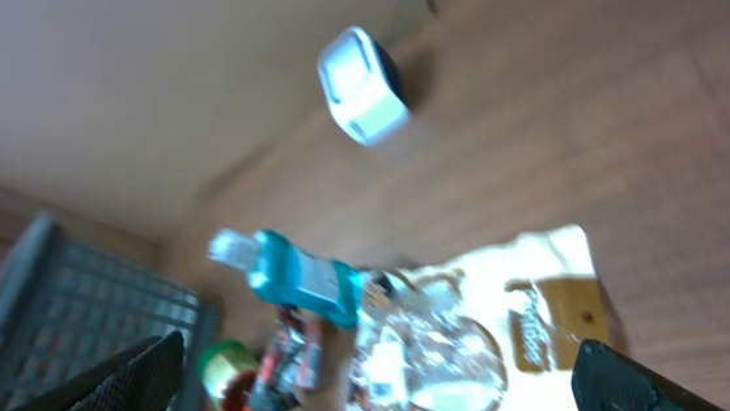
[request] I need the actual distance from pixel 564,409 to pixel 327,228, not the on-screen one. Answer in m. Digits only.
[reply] 0.372
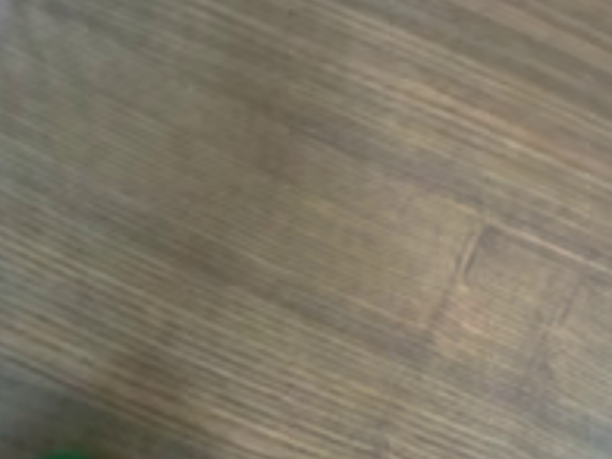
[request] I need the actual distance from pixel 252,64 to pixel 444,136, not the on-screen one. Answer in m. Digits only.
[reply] 0.064
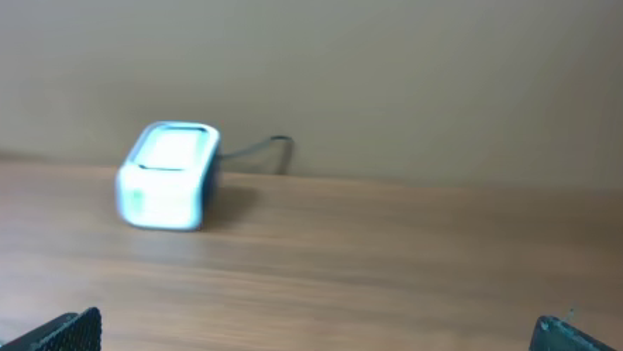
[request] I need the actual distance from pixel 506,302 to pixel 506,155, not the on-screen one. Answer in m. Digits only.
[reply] 0.259
